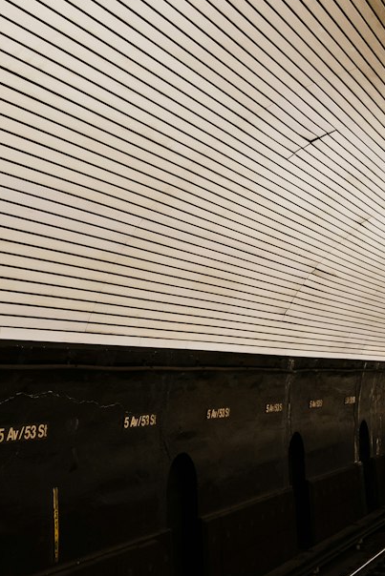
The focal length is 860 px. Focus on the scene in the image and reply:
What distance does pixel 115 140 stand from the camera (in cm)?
626

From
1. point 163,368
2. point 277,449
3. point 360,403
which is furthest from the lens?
point 360,403

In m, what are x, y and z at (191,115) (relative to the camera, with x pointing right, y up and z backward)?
(0.00, 1.31, -6.64)

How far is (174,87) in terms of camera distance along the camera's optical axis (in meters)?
6.26

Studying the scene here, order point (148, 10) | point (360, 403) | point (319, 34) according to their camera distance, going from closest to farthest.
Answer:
point (148, 10), point (319, 34), point (360, 403)

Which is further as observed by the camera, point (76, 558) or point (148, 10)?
point (76, 558)

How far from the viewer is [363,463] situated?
45.3 ft

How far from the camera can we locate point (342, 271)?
11.2 meters

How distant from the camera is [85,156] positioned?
241 inches

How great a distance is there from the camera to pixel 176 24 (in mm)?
5705

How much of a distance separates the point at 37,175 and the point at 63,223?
575mm

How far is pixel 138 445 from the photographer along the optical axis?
7637mm

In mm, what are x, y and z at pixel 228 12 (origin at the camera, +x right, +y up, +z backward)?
(253, 1862, -5855)

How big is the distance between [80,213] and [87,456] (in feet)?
6.33

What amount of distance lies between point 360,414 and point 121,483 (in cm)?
703

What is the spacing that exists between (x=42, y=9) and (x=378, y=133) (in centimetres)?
453

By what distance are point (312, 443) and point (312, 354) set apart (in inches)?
48.0

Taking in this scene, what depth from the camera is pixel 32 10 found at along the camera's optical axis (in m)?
4.88

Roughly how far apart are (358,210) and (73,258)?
4.48m

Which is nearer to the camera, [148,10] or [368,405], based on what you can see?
[148,10]

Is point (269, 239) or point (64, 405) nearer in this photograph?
point (64, 405)

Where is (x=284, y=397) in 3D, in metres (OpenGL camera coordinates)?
(1.16, -1.37, -10.79)

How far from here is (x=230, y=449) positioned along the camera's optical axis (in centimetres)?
934
